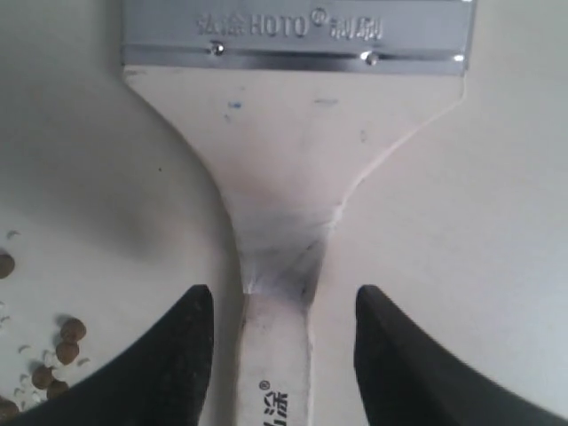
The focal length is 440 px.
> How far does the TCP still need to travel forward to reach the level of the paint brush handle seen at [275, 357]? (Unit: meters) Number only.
0.011
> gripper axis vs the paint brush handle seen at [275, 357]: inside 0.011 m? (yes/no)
no
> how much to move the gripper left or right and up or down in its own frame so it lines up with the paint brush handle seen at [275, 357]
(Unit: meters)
left: 0.002, then down: 0.025
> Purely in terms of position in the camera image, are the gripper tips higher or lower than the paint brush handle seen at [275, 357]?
higher
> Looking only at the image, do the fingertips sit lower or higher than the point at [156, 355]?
higher
